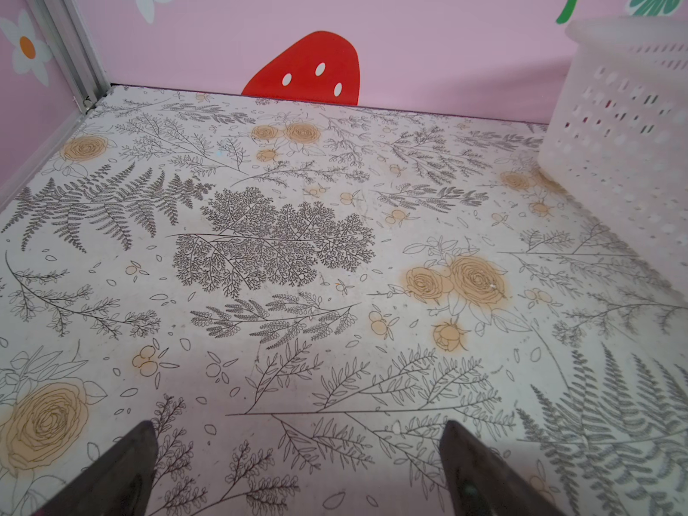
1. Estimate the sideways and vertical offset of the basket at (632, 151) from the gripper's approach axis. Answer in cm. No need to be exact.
right 25, up 7
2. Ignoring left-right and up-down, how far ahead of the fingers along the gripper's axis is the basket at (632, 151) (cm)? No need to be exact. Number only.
16
